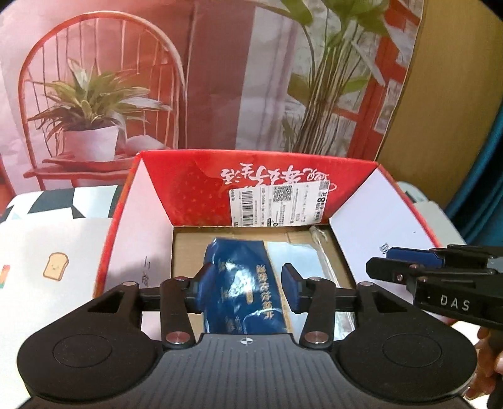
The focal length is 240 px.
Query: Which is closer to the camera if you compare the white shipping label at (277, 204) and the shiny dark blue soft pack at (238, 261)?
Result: The shiny dark blue soft pack sits closer.
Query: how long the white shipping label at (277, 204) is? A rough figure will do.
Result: I'd put the white shipping label at (277, 204) at 13 cm.
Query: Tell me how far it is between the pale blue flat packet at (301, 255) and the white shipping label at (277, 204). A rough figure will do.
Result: 7 cm
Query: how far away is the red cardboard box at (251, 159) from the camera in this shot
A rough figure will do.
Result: 26 cm from the camera.
